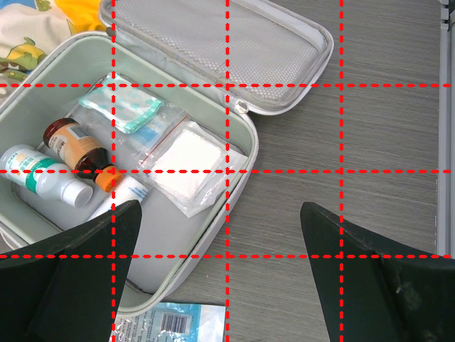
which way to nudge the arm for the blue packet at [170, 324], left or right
left
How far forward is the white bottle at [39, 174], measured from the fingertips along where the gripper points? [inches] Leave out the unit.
4.4
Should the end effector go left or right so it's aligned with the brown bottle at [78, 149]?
left
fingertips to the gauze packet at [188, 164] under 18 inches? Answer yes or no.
Yes.
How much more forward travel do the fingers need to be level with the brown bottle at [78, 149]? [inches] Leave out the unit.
5.5
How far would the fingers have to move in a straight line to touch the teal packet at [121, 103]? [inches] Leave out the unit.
10.2
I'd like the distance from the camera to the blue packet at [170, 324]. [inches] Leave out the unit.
11.8
